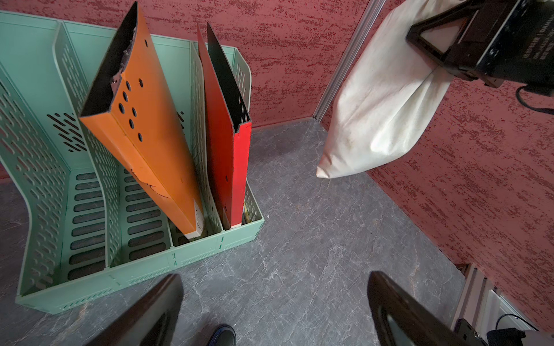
distance from the point at (168, 266) to the cream cloth drawstring sack at (381, 114) in inches?
=> 15.9 inches
distance from the point at (171, 173) to the point at (214, 53) in inches?
=> 6.4 inches
distance from the point at (348, 312) to the point at (159, 285) in inches?
=> 17.9 inches
distance from the point at (333, 176) to the point at (472, 325) in inches?
=> 22.3 inches
If you measured from the camera, would the cream cloth drawstring sack at (381, 114) or the point at (168, 266) be closer?
=> the cream cloth drawstring sack at (381, 114)
Of the point at (159, 285) and the point at (214, 53), which sits deeper in the scene?
=> the point at (214, 53)
